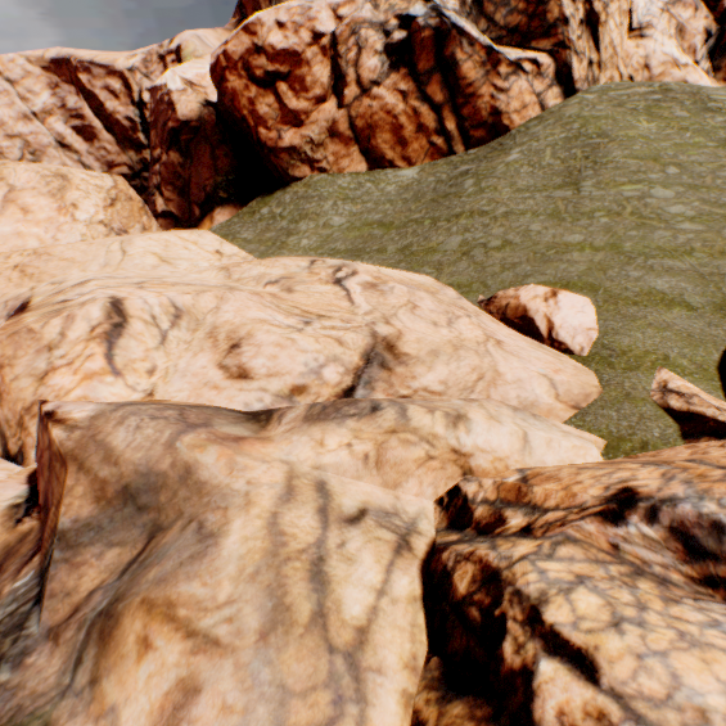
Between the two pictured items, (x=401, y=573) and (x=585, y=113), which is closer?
(x=401, y=573)

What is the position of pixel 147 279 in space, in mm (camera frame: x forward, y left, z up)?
(12133, 6163, 2385)

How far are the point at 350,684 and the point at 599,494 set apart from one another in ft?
10.3

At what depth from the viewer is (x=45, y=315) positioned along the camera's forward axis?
31.6 ft

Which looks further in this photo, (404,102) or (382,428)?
(404,102)

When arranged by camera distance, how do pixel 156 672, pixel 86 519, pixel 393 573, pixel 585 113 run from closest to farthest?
pixel 156 672, pixel 393 573, pixel 86 519, pixel 585 113

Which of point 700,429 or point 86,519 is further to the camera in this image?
point 700,429

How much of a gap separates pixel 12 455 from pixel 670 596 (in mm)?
10859

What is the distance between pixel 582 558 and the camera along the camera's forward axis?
374 cm

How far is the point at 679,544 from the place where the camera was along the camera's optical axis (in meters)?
3.69

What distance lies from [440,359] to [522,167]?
18.7 metres

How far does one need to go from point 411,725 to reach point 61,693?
3.28 m

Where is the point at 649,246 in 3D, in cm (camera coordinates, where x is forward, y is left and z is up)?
(1376, -984, 399)

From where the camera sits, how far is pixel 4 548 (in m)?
6.23

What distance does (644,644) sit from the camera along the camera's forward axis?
271 cm

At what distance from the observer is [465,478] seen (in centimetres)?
627

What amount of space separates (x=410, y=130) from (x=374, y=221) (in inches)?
396

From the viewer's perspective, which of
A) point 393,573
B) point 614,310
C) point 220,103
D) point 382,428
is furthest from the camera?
point 220,103

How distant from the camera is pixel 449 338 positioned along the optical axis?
1009 centimetres

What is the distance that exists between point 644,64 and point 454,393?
141ft

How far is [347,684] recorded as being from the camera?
3430mm

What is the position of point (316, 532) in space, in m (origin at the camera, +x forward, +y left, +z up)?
(5.02, 0.55, -2.08)

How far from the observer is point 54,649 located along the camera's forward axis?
4.30 metres
